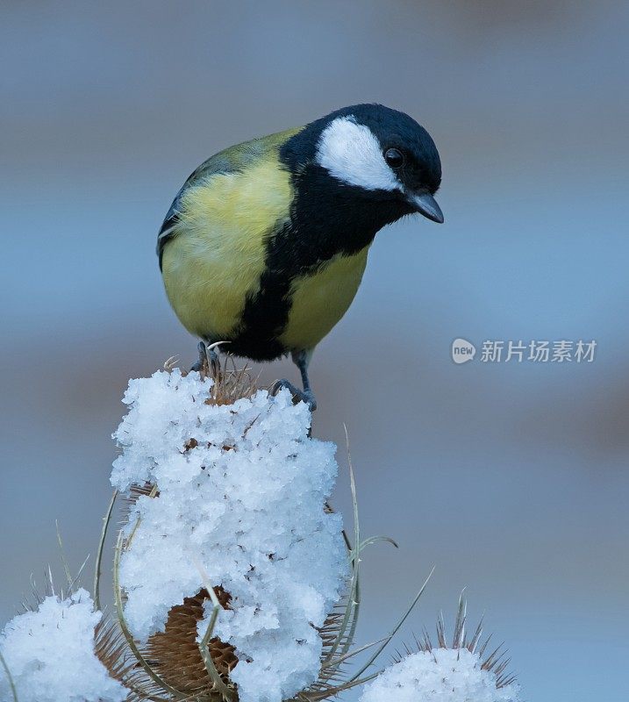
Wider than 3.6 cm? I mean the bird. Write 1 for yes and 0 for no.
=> 1
